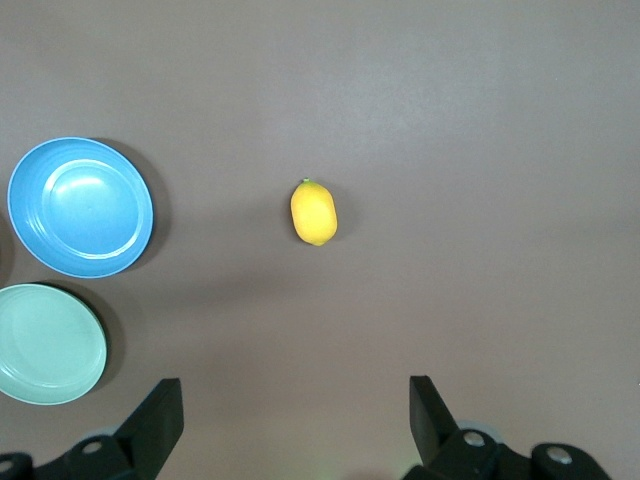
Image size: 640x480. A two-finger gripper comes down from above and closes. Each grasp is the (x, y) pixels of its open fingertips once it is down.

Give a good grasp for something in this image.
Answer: [[285, 214], [343, 213]]

